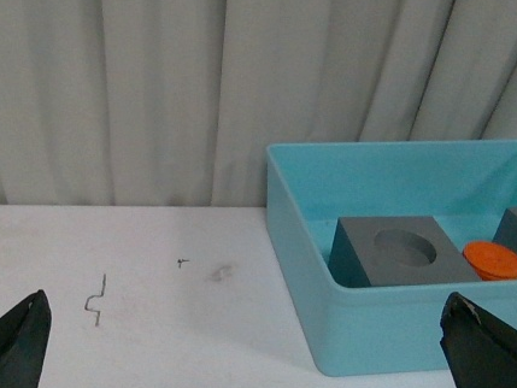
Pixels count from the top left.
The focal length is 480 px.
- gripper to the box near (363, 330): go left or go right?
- right
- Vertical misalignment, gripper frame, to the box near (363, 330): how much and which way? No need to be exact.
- down by 20 centimeters
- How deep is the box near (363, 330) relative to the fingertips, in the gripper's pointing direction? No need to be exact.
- 18 centimeters
